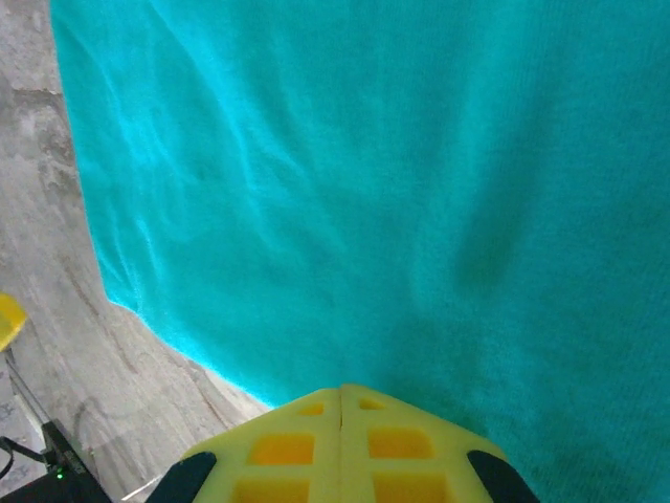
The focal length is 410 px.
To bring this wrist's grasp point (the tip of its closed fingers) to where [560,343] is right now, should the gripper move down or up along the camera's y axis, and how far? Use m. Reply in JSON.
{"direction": "up", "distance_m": 0.019}

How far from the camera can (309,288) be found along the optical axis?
0.368ft

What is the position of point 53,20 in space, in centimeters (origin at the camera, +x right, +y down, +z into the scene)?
(-12.3, -10.1, 17.6)

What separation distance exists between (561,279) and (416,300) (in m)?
0.030

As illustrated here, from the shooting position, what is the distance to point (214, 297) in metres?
0.138

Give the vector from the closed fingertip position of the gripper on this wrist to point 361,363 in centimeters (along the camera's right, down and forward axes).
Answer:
(0.5, -0.7, 1.2)

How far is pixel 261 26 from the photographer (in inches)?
3.98

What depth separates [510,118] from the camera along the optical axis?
0.072 meters

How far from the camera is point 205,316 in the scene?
141 mm

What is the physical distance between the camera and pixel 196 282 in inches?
5.63

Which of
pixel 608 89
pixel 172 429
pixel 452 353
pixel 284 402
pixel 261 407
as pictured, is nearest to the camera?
pixel 608 89

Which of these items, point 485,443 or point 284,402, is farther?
point 284,402

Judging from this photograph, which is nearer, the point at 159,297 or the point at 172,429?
the point at 159,297

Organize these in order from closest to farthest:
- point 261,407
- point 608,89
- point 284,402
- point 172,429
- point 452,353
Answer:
point 608,89
point 452,353
point 284,402
point 261,407
point 172,429

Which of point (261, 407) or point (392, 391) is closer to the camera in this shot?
point (392, 391)

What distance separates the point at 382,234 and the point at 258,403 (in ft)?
0.315

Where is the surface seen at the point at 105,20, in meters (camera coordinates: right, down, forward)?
(-0.087, -0.087, 0.151)

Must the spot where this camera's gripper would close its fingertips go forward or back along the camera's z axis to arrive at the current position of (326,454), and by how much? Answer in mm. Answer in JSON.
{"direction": "back", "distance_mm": 30}

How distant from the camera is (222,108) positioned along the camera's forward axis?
119 mm

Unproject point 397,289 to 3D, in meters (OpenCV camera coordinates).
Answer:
(0.014, 0.009, 0.094)

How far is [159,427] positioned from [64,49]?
0.647 ft

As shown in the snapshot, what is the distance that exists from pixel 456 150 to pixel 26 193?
36.3cm

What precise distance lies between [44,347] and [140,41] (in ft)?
1.258

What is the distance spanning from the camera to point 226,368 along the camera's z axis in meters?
0.138

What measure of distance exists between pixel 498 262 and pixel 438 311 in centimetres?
1.7

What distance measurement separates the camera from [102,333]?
10.52 inches

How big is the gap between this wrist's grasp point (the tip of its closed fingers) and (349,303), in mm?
25
